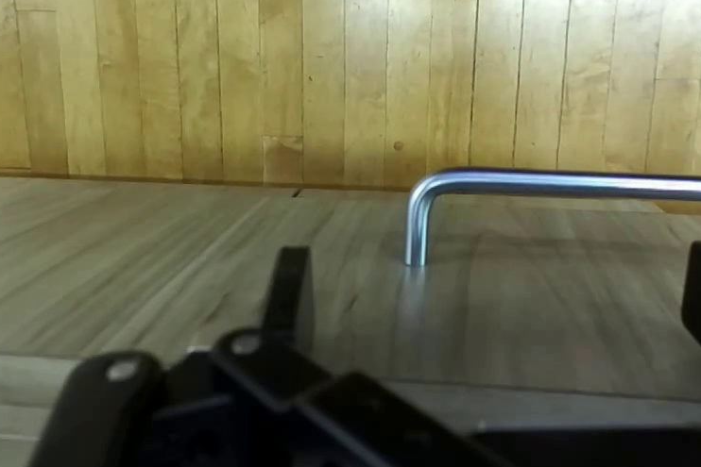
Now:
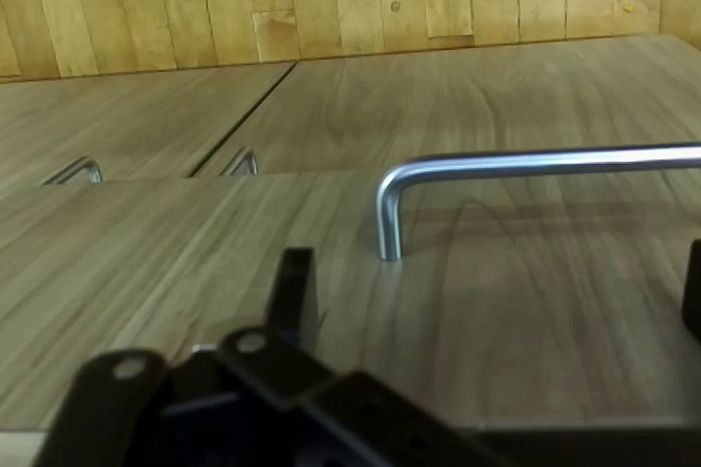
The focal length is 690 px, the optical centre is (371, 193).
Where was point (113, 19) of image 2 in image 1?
[129, 126]
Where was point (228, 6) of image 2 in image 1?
[240, 127]
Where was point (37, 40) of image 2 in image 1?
[52, 137]
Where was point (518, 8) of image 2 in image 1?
[512, 160]
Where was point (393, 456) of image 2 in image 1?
on the gripper
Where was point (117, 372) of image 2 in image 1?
on the gripper
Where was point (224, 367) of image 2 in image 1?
on the gripper
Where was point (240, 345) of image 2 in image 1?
on the gripper
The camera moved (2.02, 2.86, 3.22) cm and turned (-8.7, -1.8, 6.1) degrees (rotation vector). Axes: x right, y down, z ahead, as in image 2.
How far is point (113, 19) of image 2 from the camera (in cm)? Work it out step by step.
Match in image 1: (129, 126)
Lens distortion: small
Without the rotation = (129, 126) rotated by (8.7, 1.8, -6.1) degrees = (136, 45)
Parallax in y = 45 − 19 = 26 px
Pixels from centre = 45 − 193 = -148 px
Depth = (focal length × move down − pixels from centre × move ahead) / parallax = (690 × 2.86 − (-148) × 3.22) / 26 = (1973.4 − (-476.56)) / 26 = 2449.96 / 26 = 94.2 cm
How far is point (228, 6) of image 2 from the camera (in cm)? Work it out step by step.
Match in image 1: (240, 127)
Lens distortion: small
Without the rotation = (240, 127) rotated by (8.7, 1.8, -6.1) degrees = (247, 33)
Parallax in y = 33 − 6 = 27 px
Pixels from centre = 33 − 193 = -160 px
Depth = (focal length × move down − pixels from centre × move ahead) / parallax = (690 × 2.86 − (-160) × 3.22) / 27 = (1973.4 − (-515.2)) / 27 = 2488.6 / 27 = 92.2 cm
